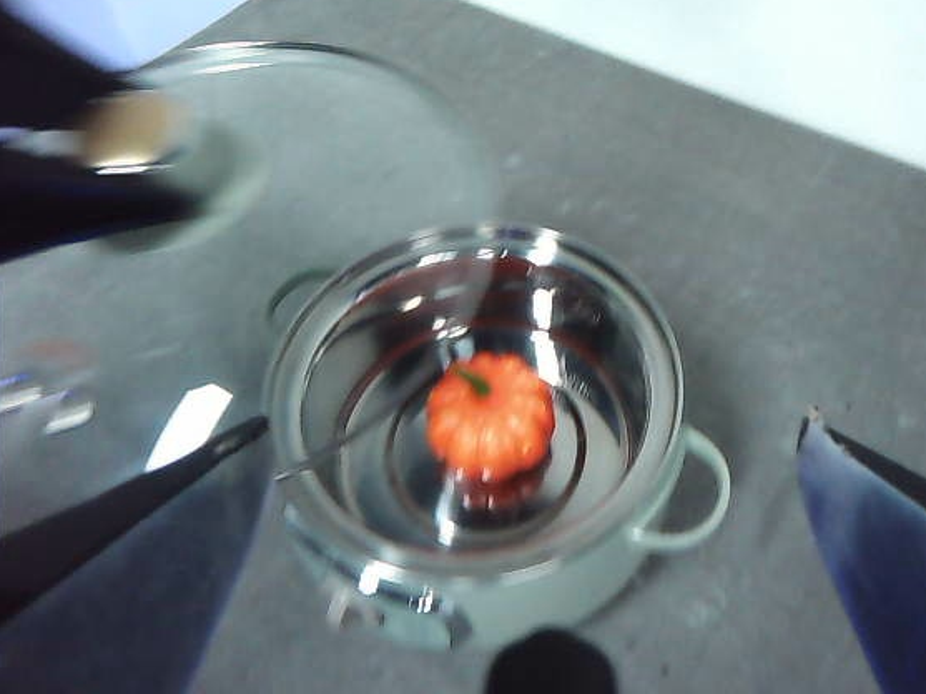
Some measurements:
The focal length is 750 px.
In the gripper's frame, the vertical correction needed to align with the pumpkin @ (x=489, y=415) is 15.6 cm down.
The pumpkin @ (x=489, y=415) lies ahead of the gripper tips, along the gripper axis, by 27.1 cm.
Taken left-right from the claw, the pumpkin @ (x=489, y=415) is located 2.8 cm to the left.
